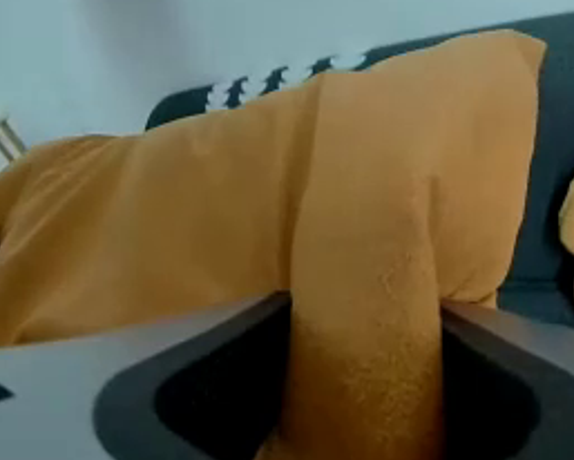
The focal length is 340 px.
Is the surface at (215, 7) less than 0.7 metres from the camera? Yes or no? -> yes
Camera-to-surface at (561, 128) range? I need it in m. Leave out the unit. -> 0.217
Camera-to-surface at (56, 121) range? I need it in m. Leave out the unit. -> 0.863
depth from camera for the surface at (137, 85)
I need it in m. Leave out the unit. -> 0.557
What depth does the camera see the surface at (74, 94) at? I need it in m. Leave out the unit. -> 0.699
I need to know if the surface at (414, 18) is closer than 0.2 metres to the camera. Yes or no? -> no
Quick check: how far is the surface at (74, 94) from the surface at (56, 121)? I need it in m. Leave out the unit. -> 0.228
